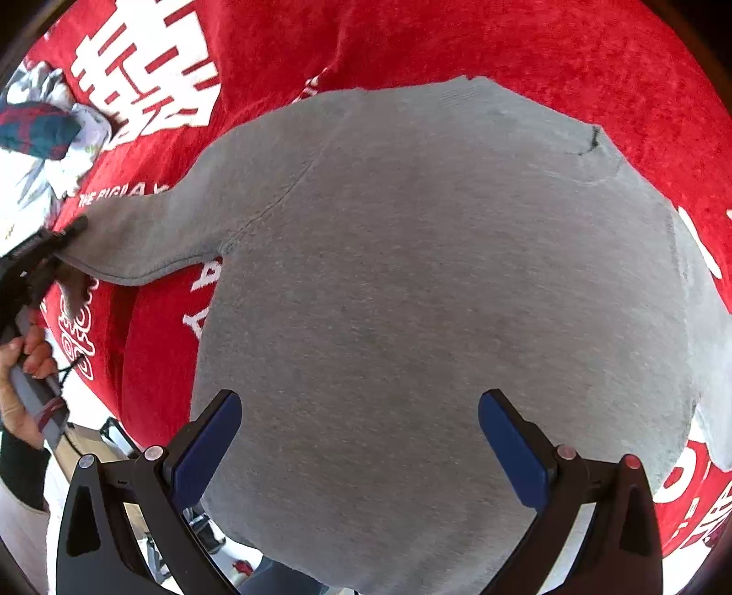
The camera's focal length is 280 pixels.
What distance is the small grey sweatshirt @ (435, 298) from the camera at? 0.161 metres
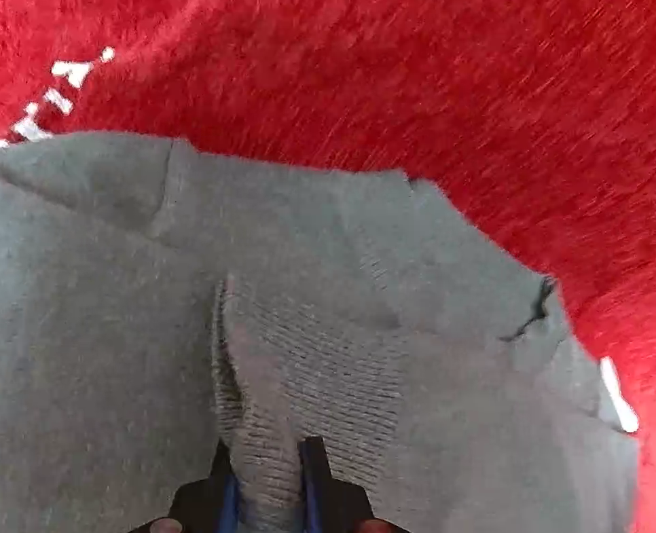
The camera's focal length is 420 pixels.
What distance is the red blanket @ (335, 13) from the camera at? 0.132 metres
